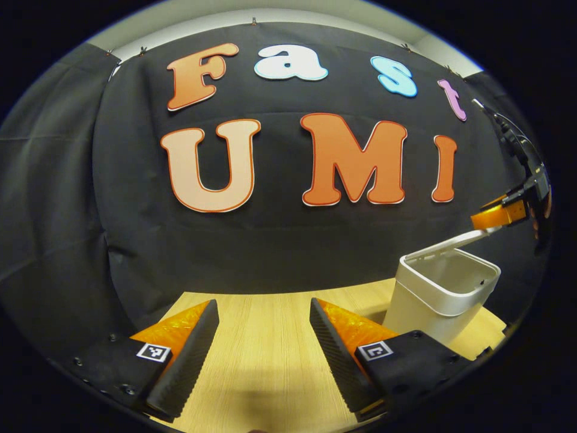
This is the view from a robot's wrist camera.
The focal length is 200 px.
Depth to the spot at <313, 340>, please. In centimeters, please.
47.2 centimeters from the camera.
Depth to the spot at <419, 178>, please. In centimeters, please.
62.2 centimeters from the camera.
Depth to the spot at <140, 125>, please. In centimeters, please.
45.4 centimeters from the camera.
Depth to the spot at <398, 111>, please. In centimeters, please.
53.6 centimeters from the camera.
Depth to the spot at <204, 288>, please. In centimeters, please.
66.4 centimeters from the camera.
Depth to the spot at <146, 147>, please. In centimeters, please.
48.9 centimeters from the camera.
